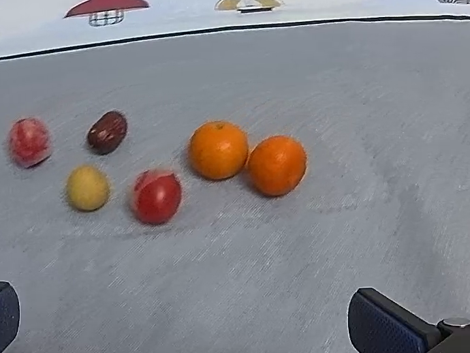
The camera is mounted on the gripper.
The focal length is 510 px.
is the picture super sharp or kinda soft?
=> kinda soft and a bit grainy
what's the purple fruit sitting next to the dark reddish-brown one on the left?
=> it's not purple, it's yellow
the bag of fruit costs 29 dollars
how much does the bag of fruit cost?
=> 29 dollars
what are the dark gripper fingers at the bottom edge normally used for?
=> they're used to grab and hold objects.
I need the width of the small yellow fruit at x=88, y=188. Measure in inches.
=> approximately 1.1 in
